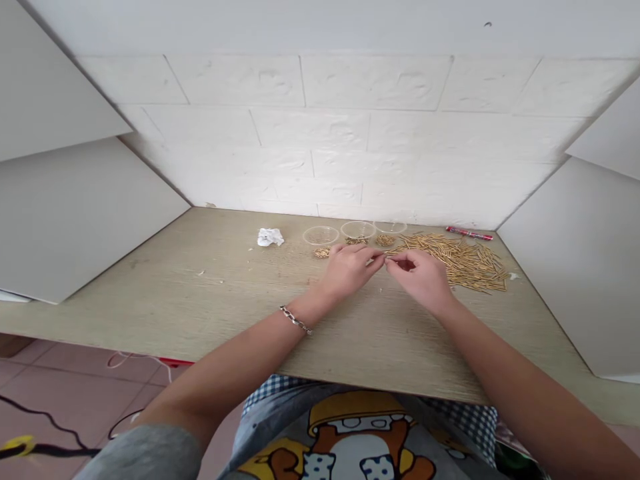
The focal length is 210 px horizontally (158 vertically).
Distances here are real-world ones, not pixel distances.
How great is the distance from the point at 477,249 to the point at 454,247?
0.161 feet

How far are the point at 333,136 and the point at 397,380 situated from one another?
483 millimetres

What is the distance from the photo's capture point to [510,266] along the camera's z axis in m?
0.373

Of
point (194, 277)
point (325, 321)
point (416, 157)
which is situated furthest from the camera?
point (194, 277)

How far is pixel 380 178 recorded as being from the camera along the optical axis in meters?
0.421

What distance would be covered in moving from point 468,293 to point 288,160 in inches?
18.36

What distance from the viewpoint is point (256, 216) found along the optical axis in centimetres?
57.0

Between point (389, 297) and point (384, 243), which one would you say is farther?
point (384, 243)

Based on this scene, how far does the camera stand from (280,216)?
56.7 cm

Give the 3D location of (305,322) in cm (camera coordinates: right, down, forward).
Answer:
(-1.7, 13.5, 26.5)

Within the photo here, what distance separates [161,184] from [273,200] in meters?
0.422

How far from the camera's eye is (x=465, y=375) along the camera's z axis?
241 millimetres

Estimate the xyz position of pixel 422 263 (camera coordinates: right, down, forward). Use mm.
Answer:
(135, 40, 264)

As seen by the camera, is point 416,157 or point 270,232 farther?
point 270,232

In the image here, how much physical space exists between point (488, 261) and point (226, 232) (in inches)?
22.55

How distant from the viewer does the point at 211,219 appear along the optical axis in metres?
0.575

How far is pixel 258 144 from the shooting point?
42.0 centimetres

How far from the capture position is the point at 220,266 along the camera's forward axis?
0.429m

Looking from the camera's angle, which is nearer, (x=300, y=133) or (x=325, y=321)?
(x=325, y=321)

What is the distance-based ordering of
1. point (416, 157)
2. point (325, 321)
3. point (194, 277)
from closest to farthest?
point (325, 321)
point (416, 157)
point (194, 277)

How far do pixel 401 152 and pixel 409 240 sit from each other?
0.232 metres

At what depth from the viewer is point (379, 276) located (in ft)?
1.258

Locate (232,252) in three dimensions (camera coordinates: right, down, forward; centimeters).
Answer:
(-17.7, 3.5, 46.1)
